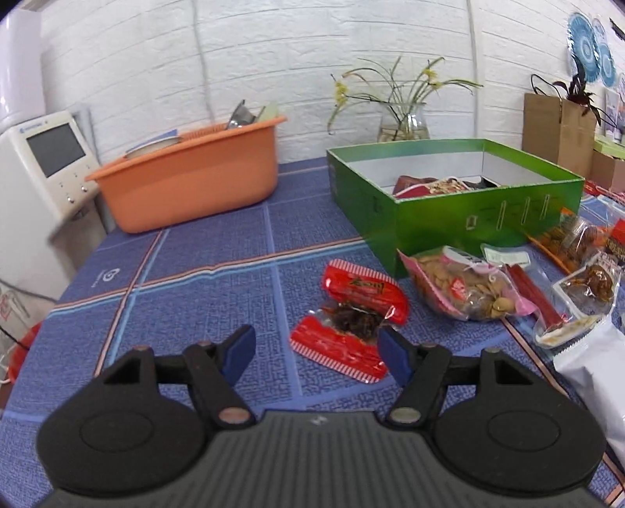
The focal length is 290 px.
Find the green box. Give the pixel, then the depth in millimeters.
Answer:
[468, 218], 220 millimeters

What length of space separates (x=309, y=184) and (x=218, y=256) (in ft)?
0.745

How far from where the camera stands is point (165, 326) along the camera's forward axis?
216mm

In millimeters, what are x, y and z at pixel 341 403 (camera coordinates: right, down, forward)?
(11, 81, 151)

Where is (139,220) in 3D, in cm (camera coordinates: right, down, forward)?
(-27.4, -5.9, 37.2)

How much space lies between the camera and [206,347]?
0.095 m

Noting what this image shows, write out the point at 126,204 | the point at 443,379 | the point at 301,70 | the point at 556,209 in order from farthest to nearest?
the point at 301,70 > the point at 126,204 > the point at 556,209 > the point at 443,379

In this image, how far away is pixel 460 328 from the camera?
0.601 ft

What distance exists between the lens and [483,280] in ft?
0.560

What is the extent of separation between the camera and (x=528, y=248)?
0.251 metres

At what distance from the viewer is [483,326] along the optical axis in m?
0.181

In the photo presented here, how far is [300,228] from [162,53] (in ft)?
1.701

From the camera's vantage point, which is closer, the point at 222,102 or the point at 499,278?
the point at 499,278

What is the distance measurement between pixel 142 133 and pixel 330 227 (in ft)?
1.675

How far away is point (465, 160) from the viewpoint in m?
0.420

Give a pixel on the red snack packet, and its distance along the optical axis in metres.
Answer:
(351, 317), 0.192 metres

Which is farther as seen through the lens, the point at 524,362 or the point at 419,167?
the point at 419,167

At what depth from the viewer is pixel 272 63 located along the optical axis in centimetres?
50.5

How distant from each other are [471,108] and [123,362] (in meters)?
0.856
